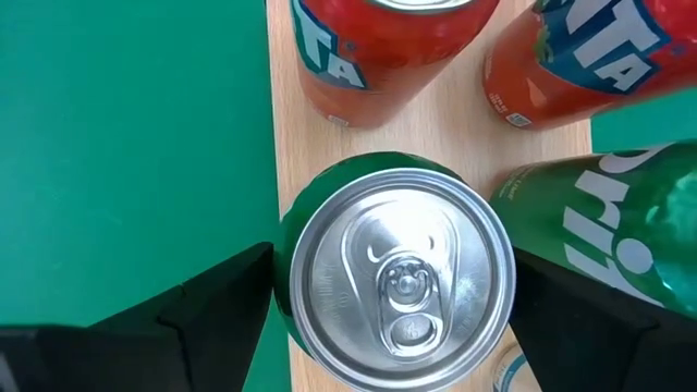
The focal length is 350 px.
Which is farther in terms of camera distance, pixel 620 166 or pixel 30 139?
pixel 30 139

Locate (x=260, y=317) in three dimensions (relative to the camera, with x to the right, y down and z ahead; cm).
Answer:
(-2.5, 3.2, 9.6)

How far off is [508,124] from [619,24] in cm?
9.9

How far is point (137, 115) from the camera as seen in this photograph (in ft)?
0.761

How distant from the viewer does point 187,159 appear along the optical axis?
0.772 ft

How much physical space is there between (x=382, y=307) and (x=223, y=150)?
192mm

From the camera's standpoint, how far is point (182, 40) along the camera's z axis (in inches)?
9.25

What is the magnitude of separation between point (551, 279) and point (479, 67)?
0.536 feet

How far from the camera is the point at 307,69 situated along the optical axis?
139 millimetres

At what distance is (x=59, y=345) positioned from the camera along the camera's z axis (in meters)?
0.037

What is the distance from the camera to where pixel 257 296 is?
92mm

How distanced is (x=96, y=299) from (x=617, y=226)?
286 mm

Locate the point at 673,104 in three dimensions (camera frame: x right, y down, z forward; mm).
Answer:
(249, -72, 272)

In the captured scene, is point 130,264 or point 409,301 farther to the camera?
point 130,264

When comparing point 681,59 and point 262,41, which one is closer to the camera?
point 681,59

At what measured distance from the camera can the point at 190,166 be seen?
235 mm

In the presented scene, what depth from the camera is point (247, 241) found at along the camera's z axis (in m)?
0.239
